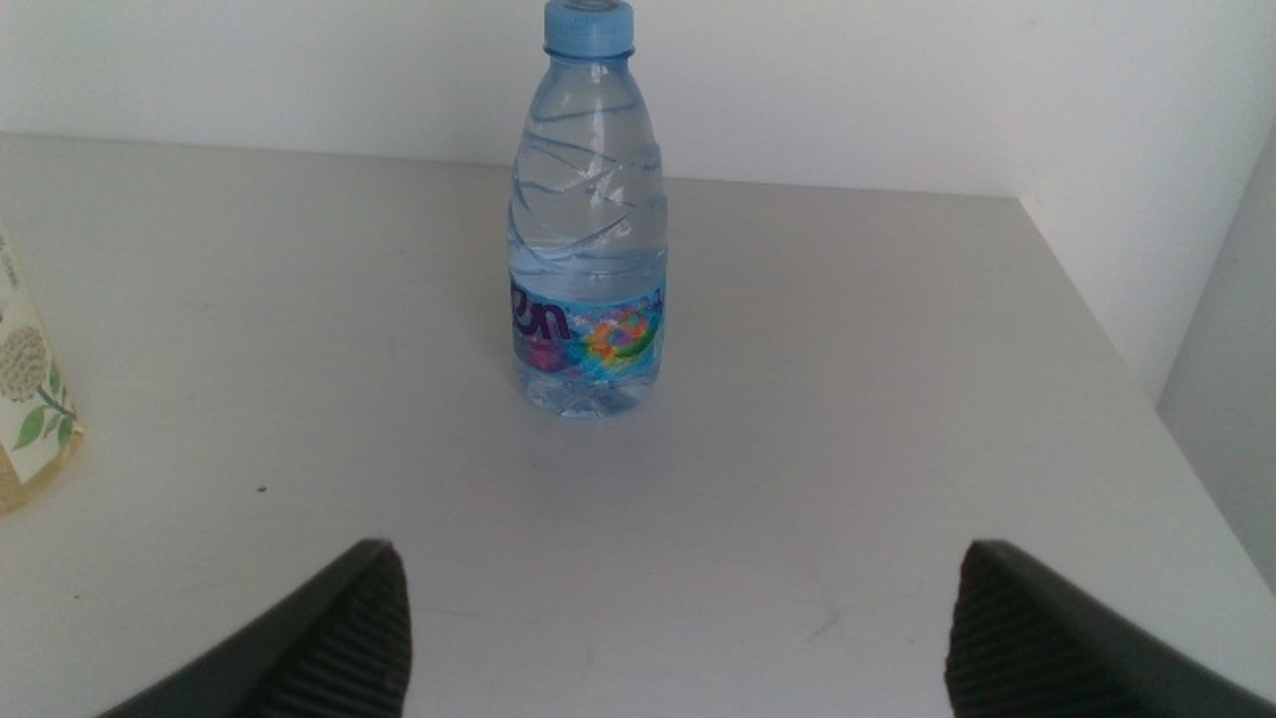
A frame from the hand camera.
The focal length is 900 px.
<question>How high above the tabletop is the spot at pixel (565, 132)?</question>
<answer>approx. 12.4 centimeters</answer>
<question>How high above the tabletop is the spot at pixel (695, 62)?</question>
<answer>approx. 8.7 centimeters</answer>
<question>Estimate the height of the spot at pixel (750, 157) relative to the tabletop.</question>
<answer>approx. 2.5 centimeters</answer>
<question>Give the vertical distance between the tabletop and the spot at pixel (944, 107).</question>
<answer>approx. 6.6 centimeters</answer>
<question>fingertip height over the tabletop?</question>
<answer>approx. 13.7 centimeters</answer>
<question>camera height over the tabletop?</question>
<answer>approx. 22.7 centimeters</answer>
